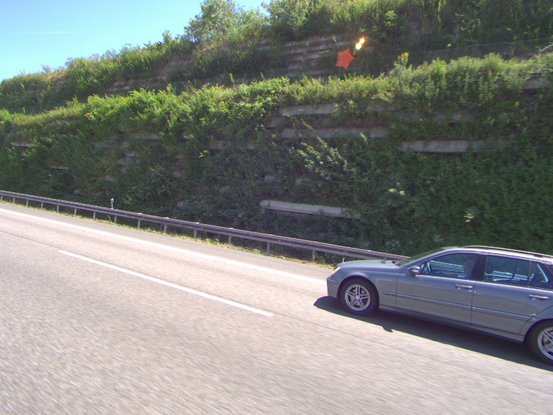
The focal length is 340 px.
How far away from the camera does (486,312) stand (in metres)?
5.17

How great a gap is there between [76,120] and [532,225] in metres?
30.9

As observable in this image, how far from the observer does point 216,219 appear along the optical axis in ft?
59.2

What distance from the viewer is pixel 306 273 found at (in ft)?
33.7

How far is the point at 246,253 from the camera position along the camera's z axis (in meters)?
13.2

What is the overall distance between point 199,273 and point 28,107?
154 feet

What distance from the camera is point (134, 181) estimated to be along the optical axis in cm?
2244

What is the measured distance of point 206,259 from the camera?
1023cm

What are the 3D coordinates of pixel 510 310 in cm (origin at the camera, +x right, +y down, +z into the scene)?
(334, 142, 506)

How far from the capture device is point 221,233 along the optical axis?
14.8 m

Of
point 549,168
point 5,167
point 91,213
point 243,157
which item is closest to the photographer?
point 549,168

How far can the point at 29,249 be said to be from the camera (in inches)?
308

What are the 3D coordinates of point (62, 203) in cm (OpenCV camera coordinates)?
(-1345, -28, 2070)

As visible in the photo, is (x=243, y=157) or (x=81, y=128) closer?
(x=243, y=157)

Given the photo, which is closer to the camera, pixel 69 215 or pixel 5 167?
pixel 69 215

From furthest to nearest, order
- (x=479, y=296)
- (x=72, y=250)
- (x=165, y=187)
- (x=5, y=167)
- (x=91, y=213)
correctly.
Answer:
(x=5, y=167), (x=91, y=213), (x=165, y=187), (x=72, y=250), (x=479, y=296)

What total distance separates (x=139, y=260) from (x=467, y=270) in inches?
280

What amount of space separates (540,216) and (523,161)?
6.56ft

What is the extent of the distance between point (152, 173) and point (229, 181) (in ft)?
20.3

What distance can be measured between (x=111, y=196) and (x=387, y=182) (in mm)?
18179

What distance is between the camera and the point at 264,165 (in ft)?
59.1

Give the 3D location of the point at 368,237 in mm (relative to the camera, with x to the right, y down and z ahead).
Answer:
(3968, 1246, 15048)
